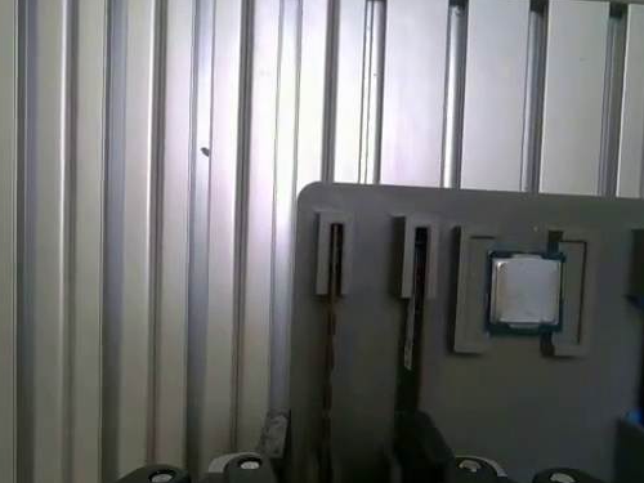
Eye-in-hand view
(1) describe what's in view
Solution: A dark grey holder with slots sits on a ribbed silvery metal surface, with a computer processor seated in it on the right. Dark gripper parts show along the bottom edge, and there's a bit of something blue at the right edge.
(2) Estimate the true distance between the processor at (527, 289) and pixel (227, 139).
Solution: 0.153 m
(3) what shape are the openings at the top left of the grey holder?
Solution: They're long, narrow vertical slots.
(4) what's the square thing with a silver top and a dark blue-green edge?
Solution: It's a computer processor (CPU).
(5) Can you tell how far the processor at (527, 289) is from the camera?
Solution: 0.228 m
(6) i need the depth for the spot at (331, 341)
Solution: 0.230 m
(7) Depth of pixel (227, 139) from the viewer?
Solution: 0.239 m
